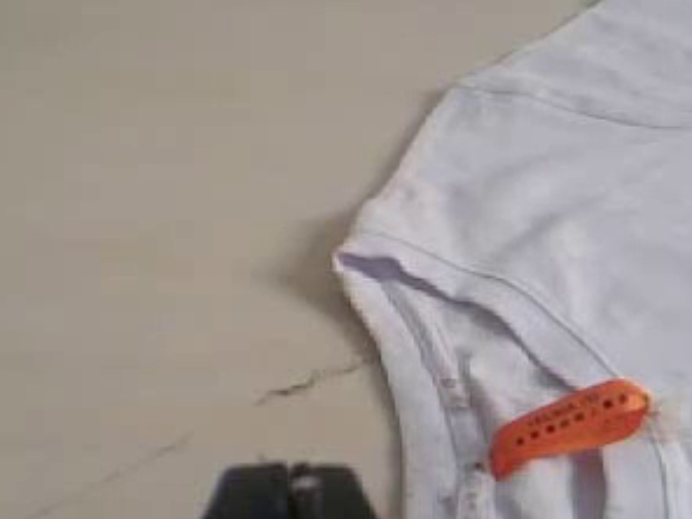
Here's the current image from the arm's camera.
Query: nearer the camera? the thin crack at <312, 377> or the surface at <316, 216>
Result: the thin crack at <312, 377>
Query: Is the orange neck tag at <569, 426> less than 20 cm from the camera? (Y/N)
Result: N
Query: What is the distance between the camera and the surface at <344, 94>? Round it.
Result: roughly 55 cm
